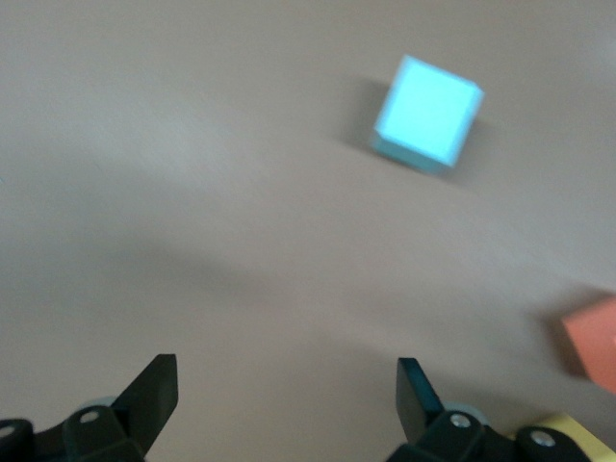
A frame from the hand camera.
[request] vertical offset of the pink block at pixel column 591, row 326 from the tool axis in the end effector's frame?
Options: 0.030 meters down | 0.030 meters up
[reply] 0.030 meters down
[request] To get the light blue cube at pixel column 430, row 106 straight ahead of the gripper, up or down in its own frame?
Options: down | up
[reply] up
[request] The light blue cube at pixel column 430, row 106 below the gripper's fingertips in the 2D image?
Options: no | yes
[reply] no
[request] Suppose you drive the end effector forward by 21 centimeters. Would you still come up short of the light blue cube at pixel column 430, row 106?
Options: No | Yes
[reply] No
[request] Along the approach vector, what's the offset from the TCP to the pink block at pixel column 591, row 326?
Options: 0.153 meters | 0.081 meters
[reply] 0.153 meters
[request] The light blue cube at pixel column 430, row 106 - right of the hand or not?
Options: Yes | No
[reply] Yes
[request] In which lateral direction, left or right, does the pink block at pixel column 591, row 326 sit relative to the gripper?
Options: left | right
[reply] right
